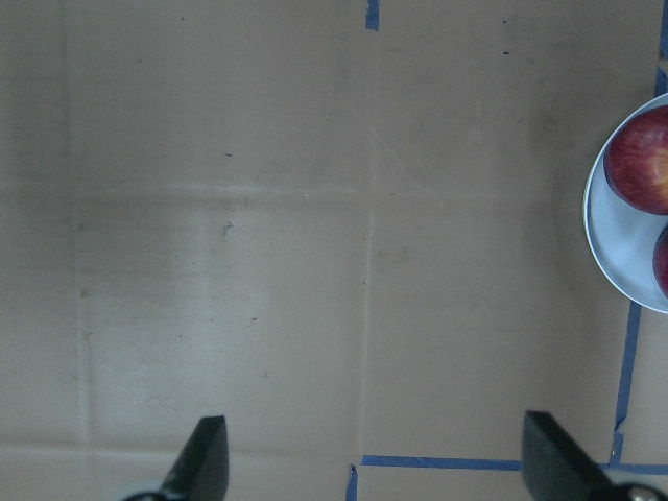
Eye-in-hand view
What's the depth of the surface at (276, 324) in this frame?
421 mm

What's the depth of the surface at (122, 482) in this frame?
445 mm

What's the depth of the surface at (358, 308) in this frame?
417 mm

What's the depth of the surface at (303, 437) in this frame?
436 mm

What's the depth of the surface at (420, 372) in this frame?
425 mm

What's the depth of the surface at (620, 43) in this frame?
381 mm

